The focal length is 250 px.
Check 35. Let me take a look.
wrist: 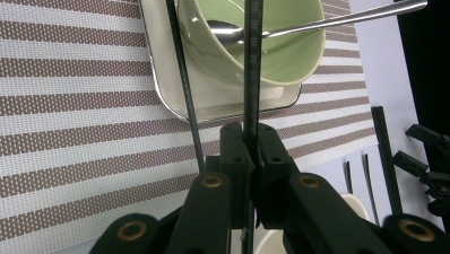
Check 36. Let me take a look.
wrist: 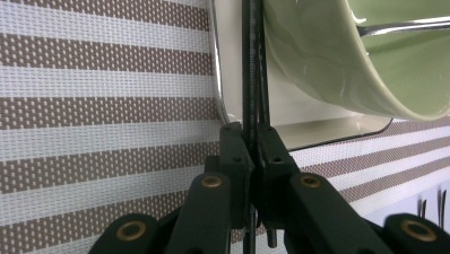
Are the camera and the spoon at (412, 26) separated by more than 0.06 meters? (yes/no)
yes
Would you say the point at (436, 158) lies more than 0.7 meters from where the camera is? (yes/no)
no
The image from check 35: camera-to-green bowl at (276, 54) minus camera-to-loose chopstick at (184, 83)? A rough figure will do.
approx. 0.05 meters
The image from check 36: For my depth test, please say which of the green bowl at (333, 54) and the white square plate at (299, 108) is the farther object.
the white square plate
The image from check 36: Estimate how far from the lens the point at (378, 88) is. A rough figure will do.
approx. 0.08 meters
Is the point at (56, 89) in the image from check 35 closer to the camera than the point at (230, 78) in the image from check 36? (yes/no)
no
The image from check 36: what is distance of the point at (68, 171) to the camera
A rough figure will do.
approx. 0.10 meters
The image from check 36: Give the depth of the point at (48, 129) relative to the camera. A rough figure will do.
approx. 0.09 meters
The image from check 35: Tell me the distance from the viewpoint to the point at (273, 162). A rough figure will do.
approx. 0.08 meters
